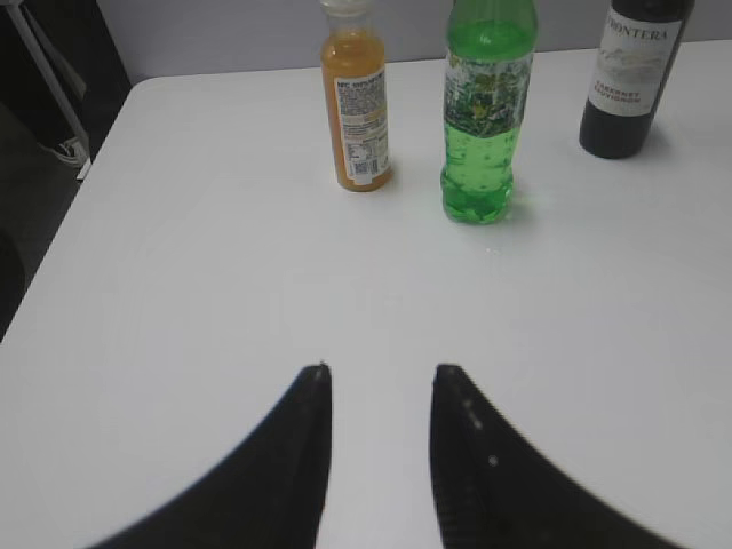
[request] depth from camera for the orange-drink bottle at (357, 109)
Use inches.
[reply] The orange-drink bottle at (357, 109) sits about 17.6 inches away.
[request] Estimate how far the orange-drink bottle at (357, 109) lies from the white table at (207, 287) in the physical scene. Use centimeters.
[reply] It comes to 18.6 centimeters.
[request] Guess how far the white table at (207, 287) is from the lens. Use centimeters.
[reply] Maybe 44.7 centimeters.
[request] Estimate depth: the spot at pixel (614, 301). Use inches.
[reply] Maybe 16.1 inches.
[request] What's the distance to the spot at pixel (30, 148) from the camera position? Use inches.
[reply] Estimated at 70.3 inches.
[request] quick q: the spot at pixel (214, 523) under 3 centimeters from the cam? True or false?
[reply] False.
